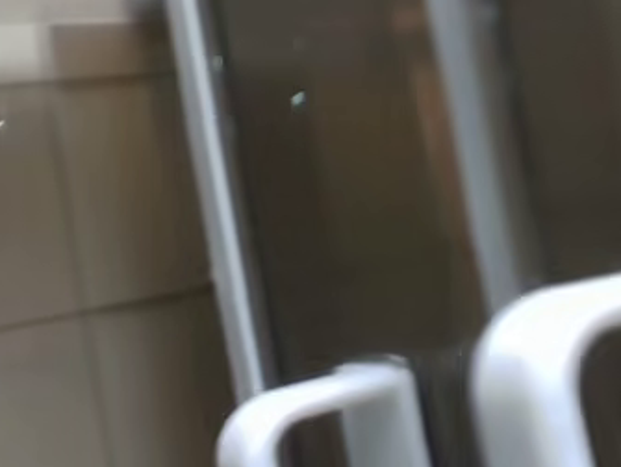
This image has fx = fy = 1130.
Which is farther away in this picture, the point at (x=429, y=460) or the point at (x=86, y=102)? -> That would be the point at (x=86, y=102).
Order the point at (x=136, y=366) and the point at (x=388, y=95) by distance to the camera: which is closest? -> The point at (x=388, y=95) is nearer the lens.
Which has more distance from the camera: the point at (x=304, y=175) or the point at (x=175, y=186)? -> Farther: the point at (x=175, y=186)
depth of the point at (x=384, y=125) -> Estimated at 20.1cm.
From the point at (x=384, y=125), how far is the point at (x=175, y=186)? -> Roughly 14.4cm.
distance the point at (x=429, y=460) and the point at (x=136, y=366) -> ~14.7cm
